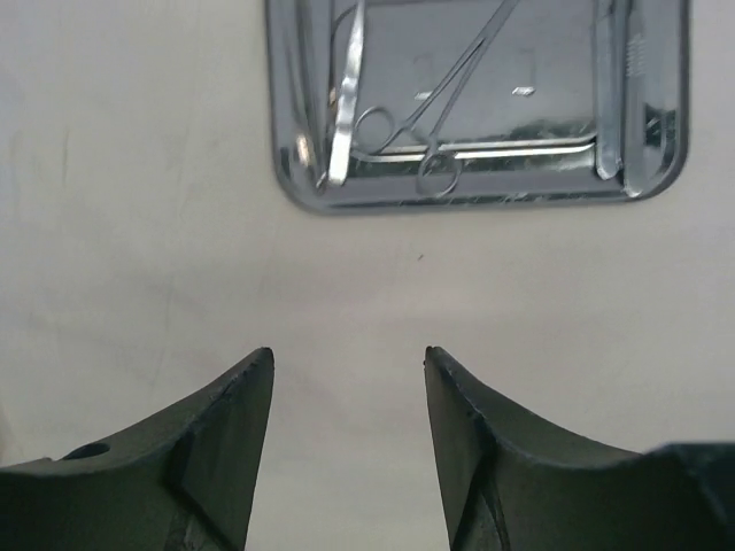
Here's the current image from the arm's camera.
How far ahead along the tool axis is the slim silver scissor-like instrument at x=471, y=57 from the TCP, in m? 0.197 metres.
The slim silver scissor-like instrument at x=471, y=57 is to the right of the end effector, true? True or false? True.
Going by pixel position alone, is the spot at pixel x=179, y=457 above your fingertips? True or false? False.
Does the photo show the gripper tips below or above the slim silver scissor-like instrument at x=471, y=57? Below.
